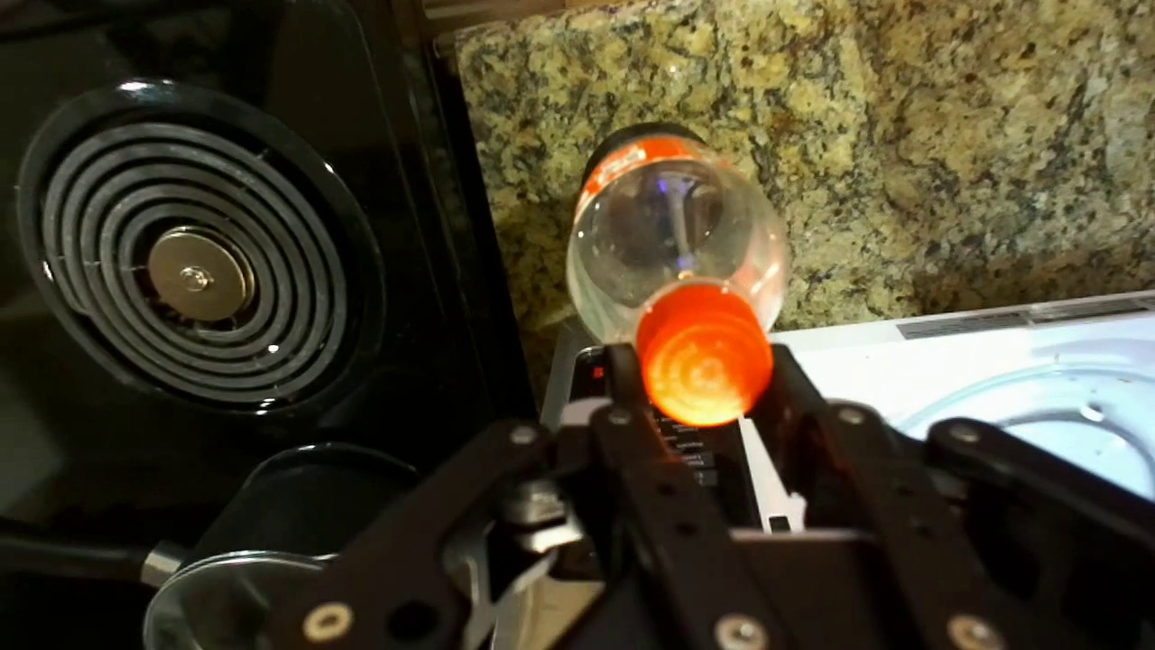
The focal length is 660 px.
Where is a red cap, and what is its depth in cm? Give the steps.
Position in the image: (704, 348)
Edge pixels: (687, 284), (722, 424)
Size in the image = √((722 - 687)² + (424 - 284)²) = 144 px
Real size ≈ 3.4 cm
Distance from the camera = focal length · real size / size in the image = 660 · 3.4 / 144 = 15.6 cm
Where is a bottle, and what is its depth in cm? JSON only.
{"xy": [679, 254], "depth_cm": 17.9}
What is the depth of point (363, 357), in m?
0.439
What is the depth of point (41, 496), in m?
0.533
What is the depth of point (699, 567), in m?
0.080
